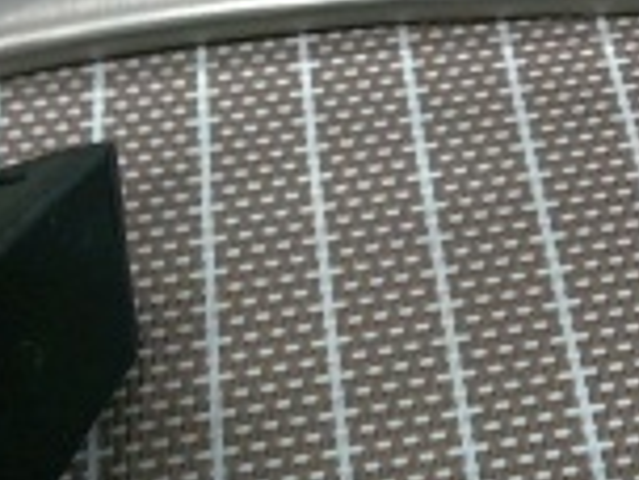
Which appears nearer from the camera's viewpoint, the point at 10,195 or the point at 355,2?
the point at 10,195

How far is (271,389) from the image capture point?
3.97 inches

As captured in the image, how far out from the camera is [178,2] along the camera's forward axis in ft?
0.374

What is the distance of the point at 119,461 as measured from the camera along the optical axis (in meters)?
0.100

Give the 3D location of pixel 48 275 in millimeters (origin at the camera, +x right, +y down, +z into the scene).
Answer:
(-22, 3, 80)

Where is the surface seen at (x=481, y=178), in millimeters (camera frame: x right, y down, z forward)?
(19, -7, 106)

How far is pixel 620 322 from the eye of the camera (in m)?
0.098

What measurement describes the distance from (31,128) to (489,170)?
0.183 feet

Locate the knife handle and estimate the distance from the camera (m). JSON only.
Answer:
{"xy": [208, 10], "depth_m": 0.114}

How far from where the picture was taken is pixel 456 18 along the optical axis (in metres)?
0.114

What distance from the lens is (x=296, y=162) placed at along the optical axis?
0.110 meters

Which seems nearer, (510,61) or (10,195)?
(10,195)

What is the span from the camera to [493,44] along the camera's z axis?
11.3cm

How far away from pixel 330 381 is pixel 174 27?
4.7cm

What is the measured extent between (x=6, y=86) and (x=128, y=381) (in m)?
0.042

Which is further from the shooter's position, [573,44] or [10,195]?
[573,44]

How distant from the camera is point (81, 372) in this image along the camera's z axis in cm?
8.5
